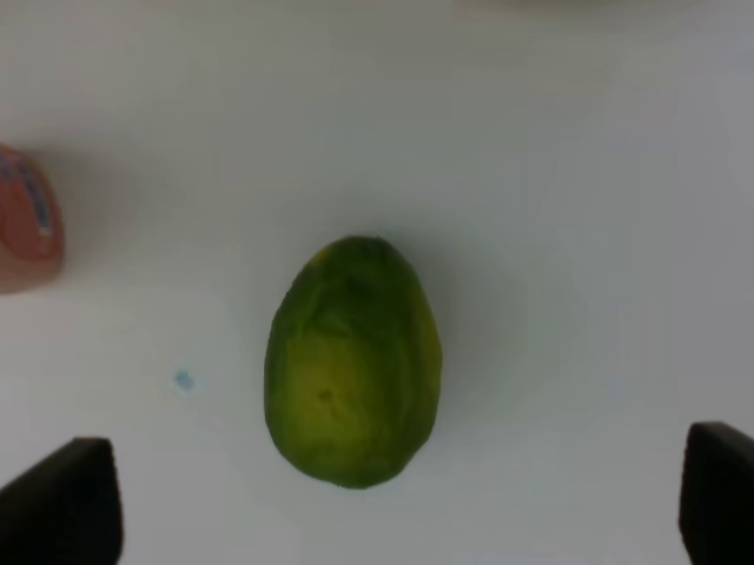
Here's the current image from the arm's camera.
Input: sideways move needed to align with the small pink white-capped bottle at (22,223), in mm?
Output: For the small pink white-capped bottle at (22,223): 120 millimeters to the left.
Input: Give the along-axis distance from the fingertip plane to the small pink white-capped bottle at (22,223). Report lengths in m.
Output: Around 0.142 meters to go.
